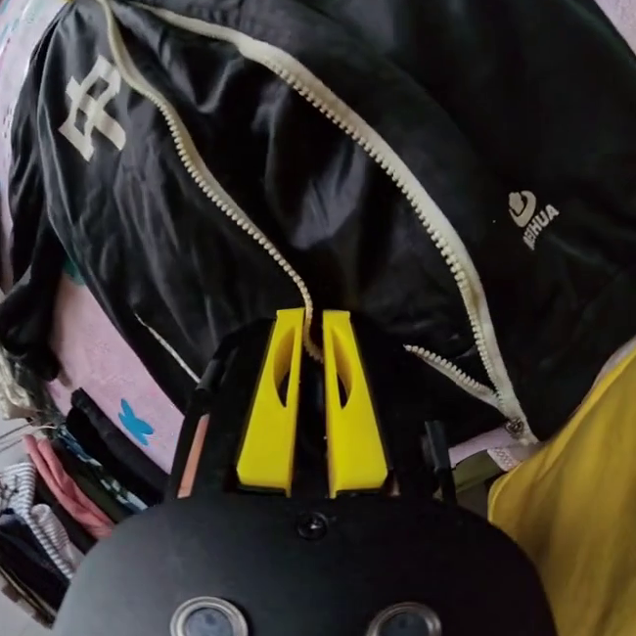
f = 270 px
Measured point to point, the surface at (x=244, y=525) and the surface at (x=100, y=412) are 21 inches apart.
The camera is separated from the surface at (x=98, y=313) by 12 inches.
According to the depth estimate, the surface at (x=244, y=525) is 2 inches from the camera.
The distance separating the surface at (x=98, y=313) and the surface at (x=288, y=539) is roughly 15 inches.
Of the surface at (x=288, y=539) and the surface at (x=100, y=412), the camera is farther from the surface at (x=100, y=412).
